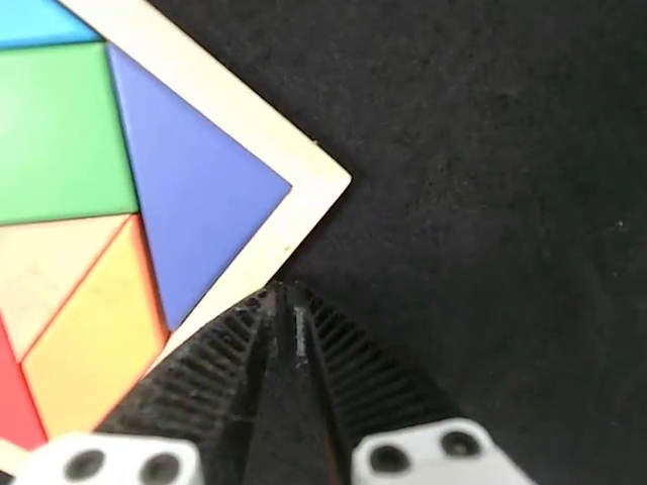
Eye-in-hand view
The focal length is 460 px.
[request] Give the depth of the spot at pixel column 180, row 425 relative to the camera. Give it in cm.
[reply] 8.5 cm.
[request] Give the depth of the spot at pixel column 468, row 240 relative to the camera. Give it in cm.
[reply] 12.5 cm.
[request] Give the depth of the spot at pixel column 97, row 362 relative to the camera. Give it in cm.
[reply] 12.6 cm.
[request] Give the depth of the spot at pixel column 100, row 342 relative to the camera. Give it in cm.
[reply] 12.5 cm.
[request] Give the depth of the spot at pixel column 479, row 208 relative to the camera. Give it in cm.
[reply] 12.2 cm.
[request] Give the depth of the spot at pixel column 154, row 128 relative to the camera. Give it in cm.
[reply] 10.5 cm.
